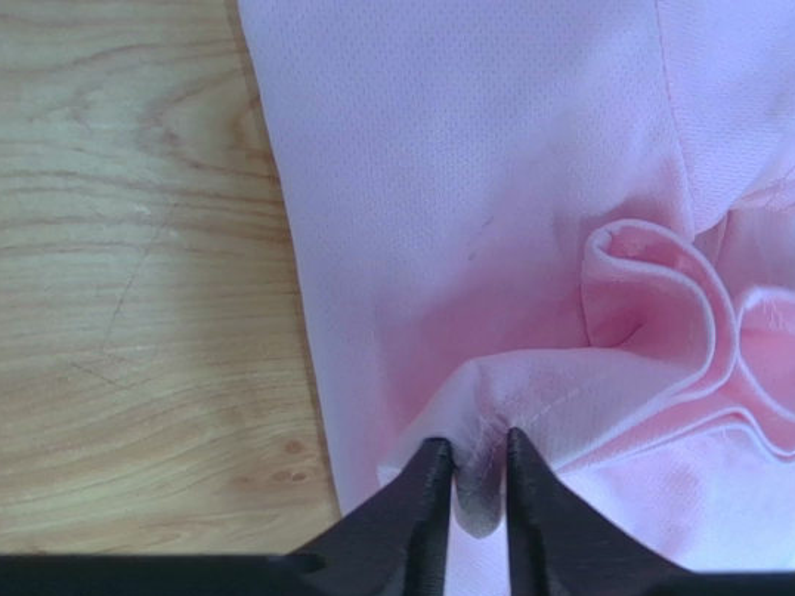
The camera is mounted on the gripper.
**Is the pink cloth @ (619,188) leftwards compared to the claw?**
nope

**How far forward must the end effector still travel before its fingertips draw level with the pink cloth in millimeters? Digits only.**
62

